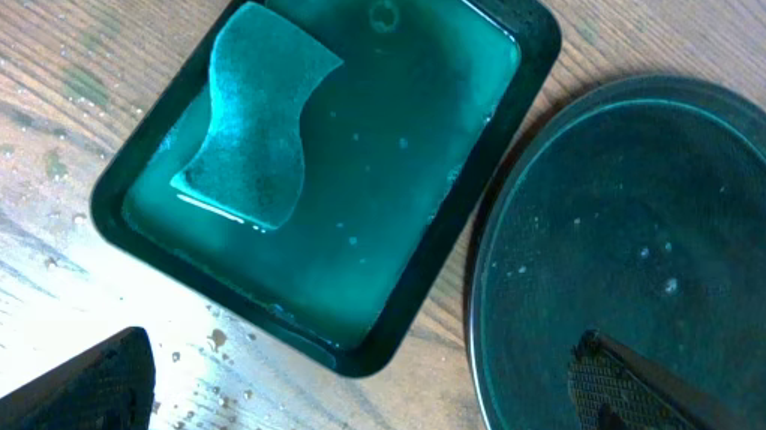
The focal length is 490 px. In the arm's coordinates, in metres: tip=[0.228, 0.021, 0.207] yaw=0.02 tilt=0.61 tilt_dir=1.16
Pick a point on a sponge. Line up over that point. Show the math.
Sponge: pixel (272, 63)
Spot straight below the gripper: (263, 268)
Offset right in the picture ≈ -0.002 m
Offset up in the picture ≈ 0.118 m
Picture right, in the arm's axes = (cos(yaw), sin(yaw)) = (cos(0.02), sin(0.02)) = (1.000, 0.020)
Picture up, in the arm's axes = (-sin(yaw), cos(yaw)) = (-0.020, 1.000)
Move = offset right × picture right + offset up × picture up = -0.002 × (1.000, 0.020) + 0.118 × (-0.020, 1.000) = (-0.004, 0.118) m
Target = tip + move = (0.228, 0.021) + (-0.004, 0.118) = (0.224, 0.139) m
Distance to move = √((-0.004)² + 0.118²) = 0.118 m
Lined up before the move (within 0.02 m)? 0.118 ≥ 0.02, so no
